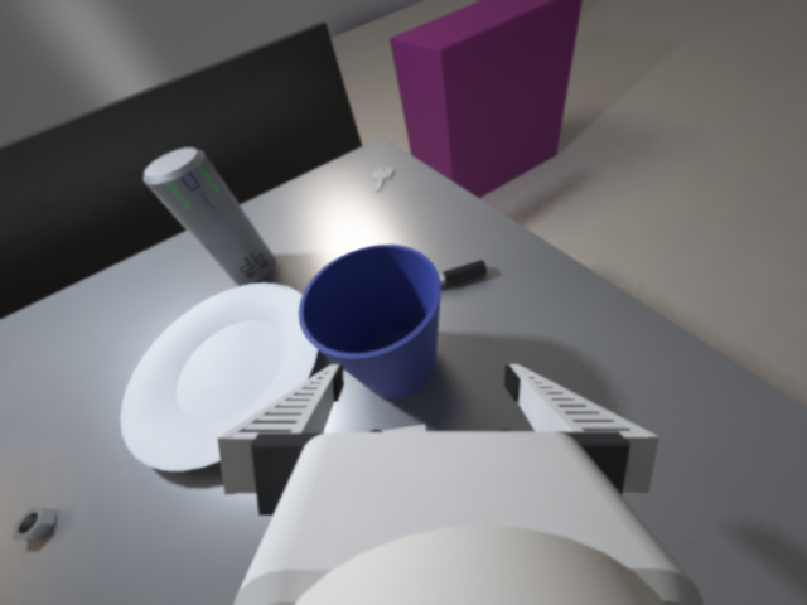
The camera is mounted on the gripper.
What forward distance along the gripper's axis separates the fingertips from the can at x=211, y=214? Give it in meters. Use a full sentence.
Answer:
Projected onto the approach axis, the distance from the fingertips to the can at x=211, y=214 comes to 0.16 meters.
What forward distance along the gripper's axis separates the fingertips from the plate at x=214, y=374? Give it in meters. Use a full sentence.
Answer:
Projected onto the approach axis, the distance from the fingertips to the plate at x=214, y=374 comes to 0.13 meters.
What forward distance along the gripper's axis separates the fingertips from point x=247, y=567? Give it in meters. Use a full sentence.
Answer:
Projected onto the approach axis, the distance from the fingertips to point x=247, y=567 comes to 0.02 meters.
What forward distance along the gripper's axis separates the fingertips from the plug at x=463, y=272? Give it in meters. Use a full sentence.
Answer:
Projected onto the approach axis, the distance from the fingertips to the plug at x=463, y=272 comes to 0.16 meters.
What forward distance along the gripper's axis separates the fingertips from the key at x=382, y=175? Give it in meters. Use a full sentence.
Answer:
Projected onto the approach axis, the distance from the fingertips to the key at x=382, y=175 comes to 0.33 meters.
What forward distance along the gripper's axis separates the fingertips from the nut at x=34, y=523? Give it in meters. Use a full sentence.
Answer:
Projected onto the approach axis, the distance from the fingertips to the nut at x=34, y=523 comes to 0.06 meters.
